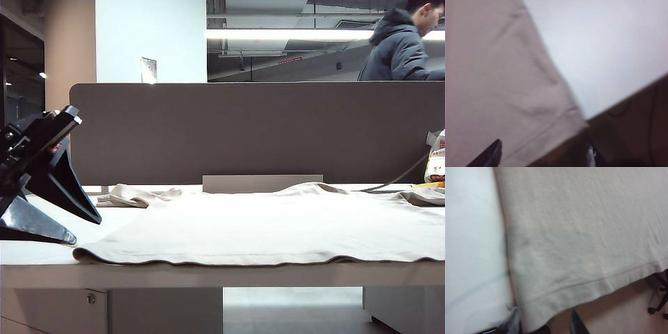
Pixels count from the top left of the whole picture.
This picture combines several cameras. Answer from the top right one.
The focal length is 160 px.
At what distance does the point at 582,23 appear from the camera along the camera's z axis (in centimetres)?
16.1

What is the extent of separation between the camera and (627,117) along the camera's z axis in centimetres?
82.1

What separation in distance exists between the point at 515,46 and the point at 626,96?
0.491ft

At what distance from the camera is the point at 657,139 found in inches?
29.21

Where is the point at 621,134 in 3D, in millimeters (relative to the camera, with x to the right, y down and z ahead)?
(326, 265, 825)

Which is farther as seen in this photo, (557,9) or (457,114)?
(457,114)

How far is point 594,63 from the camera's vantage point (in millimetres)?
149

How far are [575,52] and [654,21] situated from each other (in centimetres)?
7.1

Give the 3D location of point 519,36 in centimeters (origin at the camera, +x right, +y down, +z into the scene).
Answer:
(-5.1, -6.1, 20.7)

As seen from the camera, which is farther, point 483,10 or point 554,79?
point 483,10

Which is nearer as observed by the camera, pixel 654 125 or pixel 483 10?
pixel 483 10

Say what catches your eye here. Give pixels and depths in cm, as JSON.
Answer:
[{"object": "T-shirt", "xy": [497, 87], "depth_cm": 21.7}]

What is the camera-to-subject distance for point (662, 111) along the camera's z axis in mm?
747

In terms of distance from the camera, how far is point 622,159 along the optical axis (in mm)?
808

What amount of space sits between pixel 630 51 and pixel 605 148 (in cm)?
83.8

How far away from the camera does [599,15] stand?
0.153 meters

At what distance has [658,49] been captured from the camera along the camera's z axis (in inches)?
4.86

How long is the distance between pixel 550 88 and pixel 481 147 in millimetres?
138
